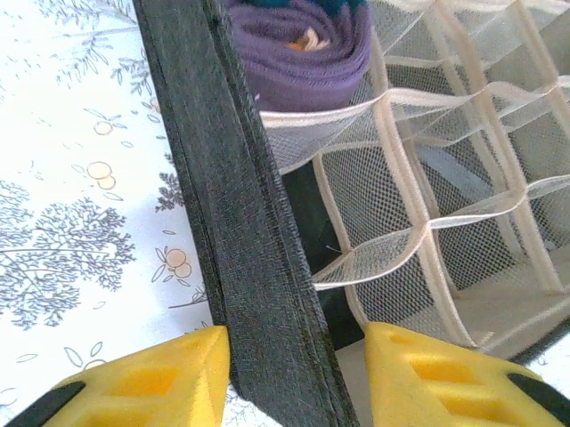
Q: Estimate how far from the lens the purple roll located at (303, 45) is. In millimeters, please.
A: approximately 145 millimeters
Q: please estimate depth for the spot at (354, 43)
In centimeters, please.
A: approximately 14 centimeters
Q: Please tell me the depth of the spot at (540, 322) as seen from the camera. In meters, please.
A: approximately 0.15 meters
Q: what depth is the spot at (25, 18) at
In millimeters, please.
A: approximately 182 millimeters
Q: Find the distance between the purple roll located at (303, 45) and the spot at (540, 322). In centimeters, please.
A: approximately 16 centimeters
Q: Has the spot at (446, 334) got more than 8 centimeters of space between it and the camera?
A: yes
